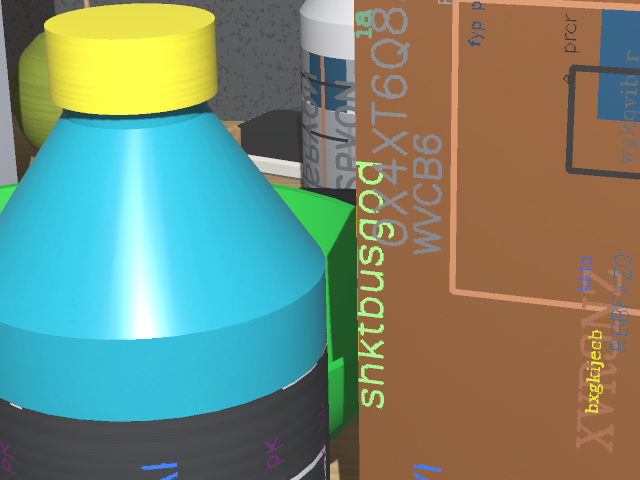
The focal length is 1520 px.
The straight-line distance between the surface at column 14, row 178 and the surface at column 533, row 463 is 0.382m.
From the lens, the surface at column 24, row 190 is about 0.271m away.
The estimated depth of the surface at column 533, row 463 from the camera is 0.283m.
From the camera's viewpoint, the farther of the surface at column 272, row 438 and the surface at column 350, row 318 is the surface at column 350, row 318.
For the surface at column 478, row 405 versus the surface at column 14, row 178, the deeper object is the surface at column 14, row 178.
